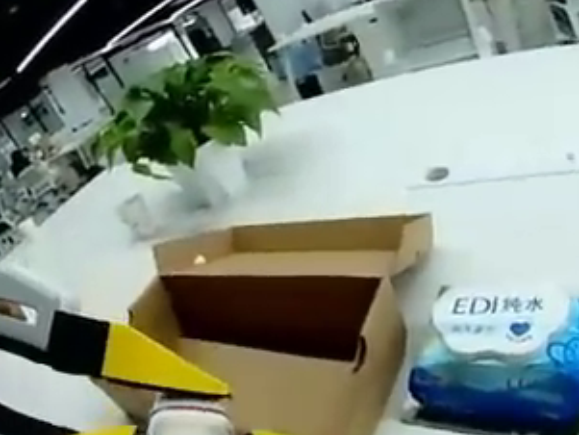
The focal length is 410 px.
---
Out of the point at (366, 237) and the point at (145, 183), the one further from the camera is the point at (145, 183).
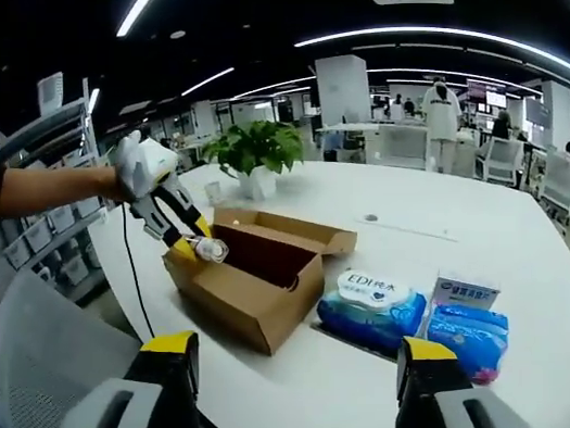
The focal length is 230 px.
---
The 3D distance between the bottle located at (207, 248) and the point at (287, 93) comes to 610.6cm.
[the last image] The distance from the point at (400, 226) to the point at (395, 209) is 11.0cm.
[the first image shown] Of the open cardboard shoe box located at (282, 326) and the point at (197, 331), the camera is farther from the point at (197, 331).
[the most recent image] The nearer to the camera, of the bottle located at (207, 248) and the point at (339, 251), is the bottle located at (207, 248).
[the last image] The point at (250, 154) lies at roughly 75.1cm from the camera.
